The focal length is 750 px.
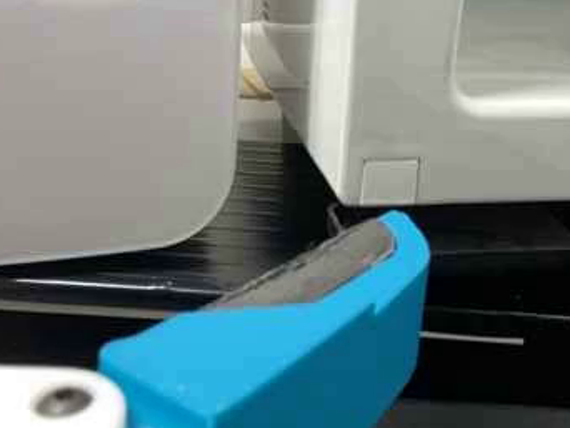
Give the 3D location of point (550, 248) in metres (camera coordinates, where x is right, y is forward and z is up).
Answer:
(0.082, 0.234, -0.011)

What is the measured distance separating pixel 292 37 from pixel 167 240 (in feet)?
0.28

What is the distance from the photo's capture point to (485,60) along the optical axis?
0.27 m

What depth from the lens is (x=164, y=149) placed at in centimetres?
24.4

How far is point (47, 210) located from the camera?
0.25m

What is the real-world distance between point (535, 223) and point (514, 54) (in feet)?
0.26

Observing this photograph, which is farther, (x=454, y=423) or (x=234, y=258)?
(x=234, y=258)

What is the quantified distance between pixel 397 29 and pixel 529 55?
0.10 m

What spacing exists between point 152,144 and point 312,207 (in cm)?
10.7

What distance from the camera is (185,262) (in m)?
0.28

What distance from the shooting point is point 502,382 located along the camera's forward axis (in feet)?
0.86

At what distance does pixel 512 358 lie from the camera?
262 millimetres

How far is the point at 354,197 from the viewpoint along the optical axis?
23.0 cm

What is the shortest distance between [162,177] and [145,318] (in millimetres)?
55

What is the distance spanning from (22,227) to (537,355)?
17.9cm

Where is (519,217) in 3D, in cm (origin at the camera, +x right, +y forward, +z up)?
(7.6, 24.4, -0.1)

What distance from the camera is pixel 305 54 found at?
9.94 inches

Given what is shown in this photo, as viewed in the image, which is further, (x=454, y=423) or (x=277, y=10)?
(x=277, y=10)

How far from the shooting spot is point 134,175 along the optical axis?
9.76 inches

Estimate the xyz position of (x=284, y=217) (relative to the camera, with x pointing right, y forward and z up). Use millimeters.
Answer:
(0, 320, -1)
